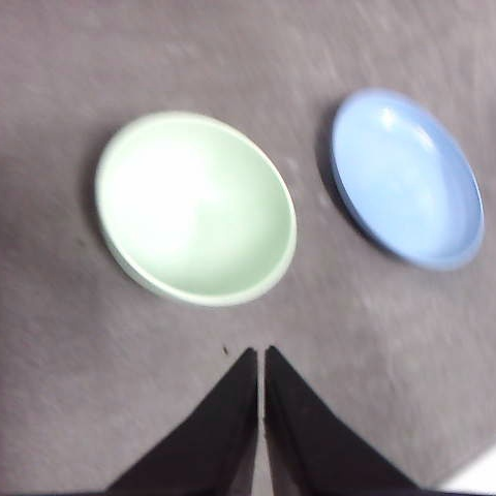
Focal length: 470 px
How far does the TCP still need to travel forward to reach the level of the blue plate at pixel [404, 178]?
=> 394 millimeters
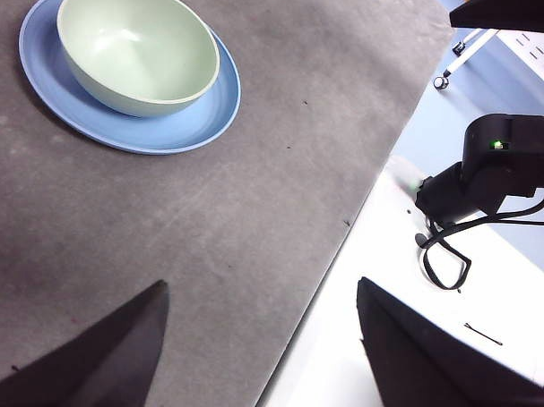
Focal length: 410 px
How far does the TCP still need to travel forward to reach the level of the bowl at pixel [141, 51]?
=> 340 millimeters
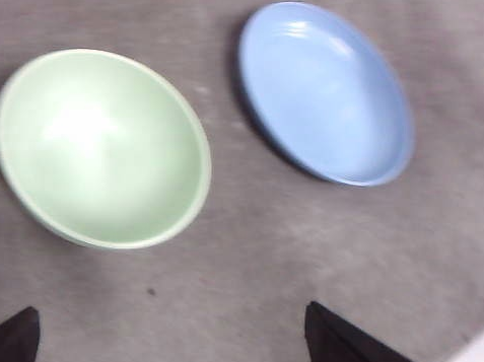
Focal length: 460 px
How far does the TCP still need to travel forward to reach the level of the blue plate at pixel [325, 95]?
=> 379 millimeters
